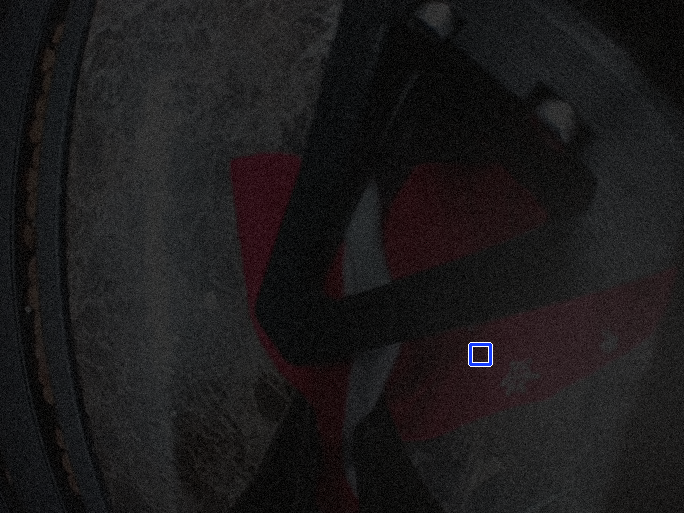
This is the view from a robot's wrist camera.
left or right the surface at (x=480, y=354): right
